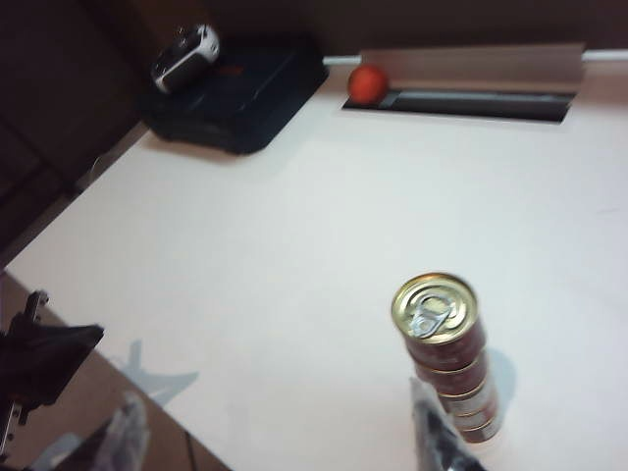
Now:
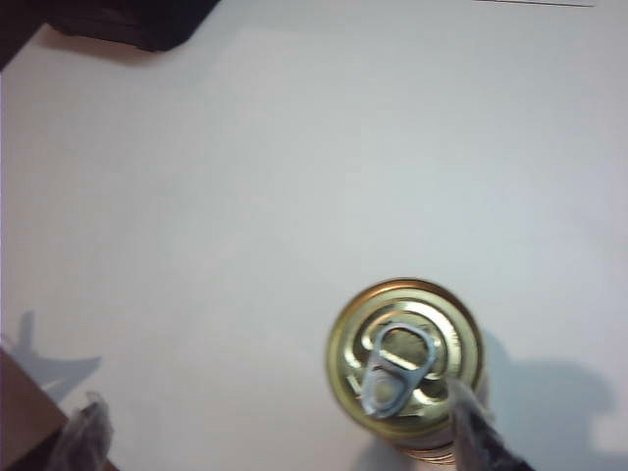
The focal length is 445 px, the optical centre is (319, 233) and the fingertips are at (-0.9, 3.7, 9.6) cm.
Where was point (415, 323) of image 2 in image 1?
[441, 294]
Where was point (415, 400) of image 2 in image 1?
[442, 329]
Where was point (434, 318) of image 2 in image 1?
[451, 292]
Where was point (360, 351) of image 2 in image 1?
[410, 308]
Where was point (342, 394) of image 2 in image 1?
[401, 328]
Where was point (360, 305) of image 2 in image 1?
[410, 286]
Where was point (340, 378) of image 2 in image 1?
[401, 319]
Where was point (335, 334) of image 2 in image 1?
[396, 299]
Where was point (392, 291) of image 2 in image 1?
[427, 280]
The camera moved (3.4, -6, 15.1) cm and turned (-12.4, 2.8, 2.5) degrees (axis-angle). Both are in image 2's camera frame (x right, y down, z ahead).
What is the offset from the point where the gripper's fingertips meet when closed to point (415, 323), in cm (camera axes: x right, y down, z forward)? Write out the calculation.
Same point in image 1: (441, 294)
Lens distortion: small
With the camera's turn undone = (441, 294) rotated by (12.4, -2.8, -2.5) degrees = (418, 192)
Parallax in y = 192 - 323 = -131 px
Pixels from centre = 192 - 233 = -41 px
Depth = (focal length * move down - pixels from centre * move ahead) / parallax = (445 * (-6) - (-41) * 15.1) / (-131) = (-2670 - (-619.1)) / (-131) = -2050.9 / (-131) = 15.7 cm
Right of the camera = (x - centre x) * depth / focal length = (415 - 319) * 15.7 / 445 = 3.4 cm
Down from the camera = (y - centre y) * depth / focal length = (323 - 233) * 15.7 / 445 = 3.2 cm
From the fingertips = (right, down, depth) - fingertips = (3.4, 3.2, 15.7) - (-0.9, 3.7, 9.6) = (4.3, -0.5, 6.1) cm
Would the fingertips close on that exact spot? no
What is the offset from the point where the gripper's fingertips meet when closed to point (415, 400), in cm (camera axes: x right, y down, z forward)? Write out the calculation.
Same point in image 1: (442, 329)
Lens distortion: small
With the camera's turn undone = (442, 329) rotated by (12.4, -2.8, -2.5) degrees = (418, 226)
Parallax in y = 226 - 400 = -174 px
Pixels from centre = 226 - 233 = -7 px
Depth = (focal length * move down - pixels from centre * move ahead) / parallax = (445 * (-6) - (-7) * 15.1) / (-174) = (-2670 - (-105.7)) / (-174) = -2564.3 / (-174) = 14.7 cm
Right of the camera = (x - centre x) * depth / focal length = (415 - 319) * 14.7 / 445 = 3.2 cm
Down from the camera = (y - centre y) * depth / focal length = (400 - 233) * 14.7 / 445 = 5.5 cm
From the fingertips = (right, down, depth) - fingertips = (3.2, 5.5, 14.7) - (-0.9, 3.7, 9.6) = (4.1, 1.8, 5.1) cm
Would the fingertips close on that exact spot? no
